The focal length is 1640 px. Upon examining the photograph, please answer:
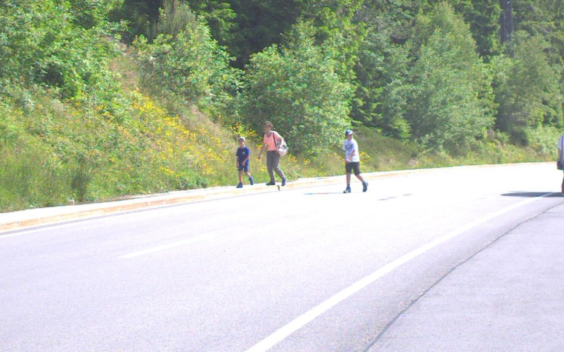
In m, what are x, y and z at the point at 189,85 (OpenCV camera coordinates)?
(-2.95, -2.87, 52.51)

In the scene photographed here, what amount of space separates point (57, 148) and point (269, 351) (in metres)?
27.2

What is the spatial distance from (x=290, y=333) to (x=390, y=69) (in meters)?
68.1

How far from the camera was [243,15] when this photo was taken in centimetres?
6339

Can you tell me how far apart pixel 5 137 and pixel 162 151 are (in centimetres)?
942

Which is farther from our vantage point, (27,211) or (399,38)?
(399,38)

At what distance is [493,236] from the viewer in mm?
22718

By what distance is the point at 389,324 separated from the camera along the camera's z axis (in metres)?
12.4

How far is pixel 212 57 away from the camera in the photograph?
171 ft

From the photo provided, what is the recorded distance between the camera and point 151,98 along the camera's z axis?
48163 millimetres

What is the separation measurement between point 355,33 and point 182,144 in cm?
2039

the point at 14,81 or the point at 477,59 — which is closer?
the point at 14,81

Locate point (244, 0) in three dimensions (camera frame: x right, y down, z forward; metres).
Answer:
(-1.49, -6.98, 65.38)

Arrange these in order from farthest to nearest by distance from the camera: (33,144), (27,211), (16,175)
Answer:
(33,144), (16,175), (27,211)

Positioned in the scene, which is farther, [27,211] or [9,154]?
[9,154]

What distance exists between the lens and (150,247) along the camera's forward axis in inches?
843

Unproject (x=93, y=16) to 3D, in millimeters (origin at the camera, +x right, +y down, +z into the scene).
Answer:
(-5272, -4449, 45800)

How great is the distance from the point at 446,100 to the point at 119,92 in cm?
3419

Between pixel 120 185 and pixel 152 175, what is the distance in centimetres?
220

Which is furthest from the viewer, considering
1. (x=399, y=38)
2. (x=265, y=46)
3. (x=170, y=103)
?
(x=399, y=38)

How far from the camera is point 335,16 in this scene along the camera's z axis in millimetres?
64281

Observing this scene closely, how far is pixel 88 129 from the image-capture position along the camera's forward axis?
40.7 metres

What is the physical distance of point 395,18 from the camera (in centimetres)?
7870
